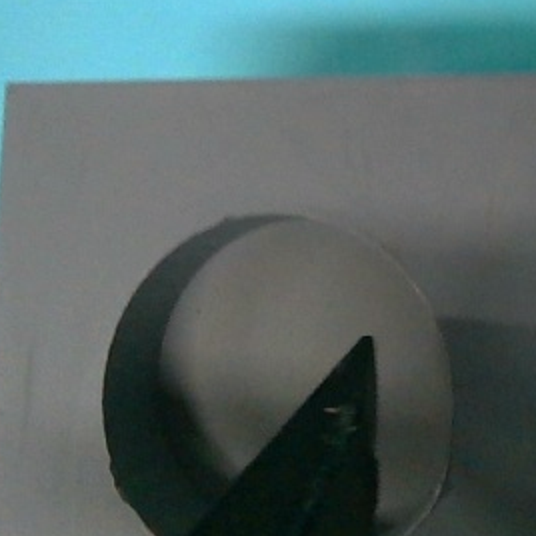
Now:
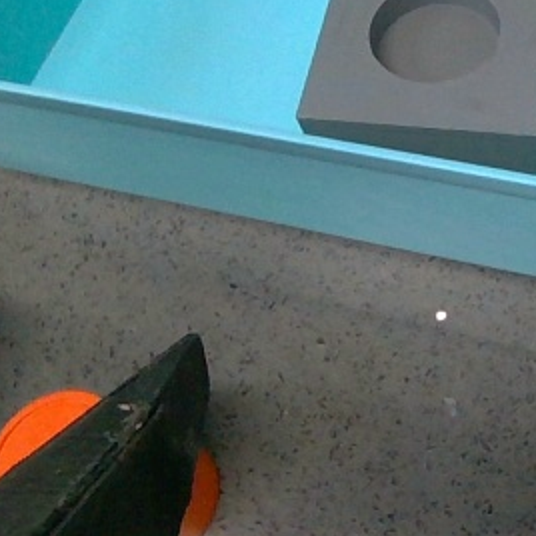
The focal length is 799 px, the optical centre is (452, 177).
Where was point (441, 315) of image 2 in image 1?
out of view
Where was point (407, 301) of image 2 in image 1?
out of view
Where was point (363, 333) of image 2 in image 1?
out of view
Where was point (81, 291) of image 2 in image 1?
out of view
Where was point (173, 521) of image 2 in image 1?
on the gripper
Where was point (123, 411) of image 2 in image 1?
on the gripper
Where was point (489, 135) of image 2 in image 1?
out of view
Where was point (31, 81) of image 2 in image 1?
out of view
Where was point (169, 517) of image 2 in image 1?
on the gripper
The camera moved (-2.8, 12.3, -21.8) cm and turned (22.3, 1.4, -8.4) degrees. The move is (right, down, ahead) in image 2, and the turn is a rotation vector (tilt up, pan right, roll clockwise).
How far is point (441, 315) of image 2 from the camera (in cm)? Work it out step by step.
Same point in image 1: out of view, so can't triangulate
Depth ≈ 33.4 cm
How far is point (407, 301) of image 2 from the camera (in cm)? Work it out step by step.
Same point in image 1: out of view, so can't triangulate
Depth ≈ 33.9 cm
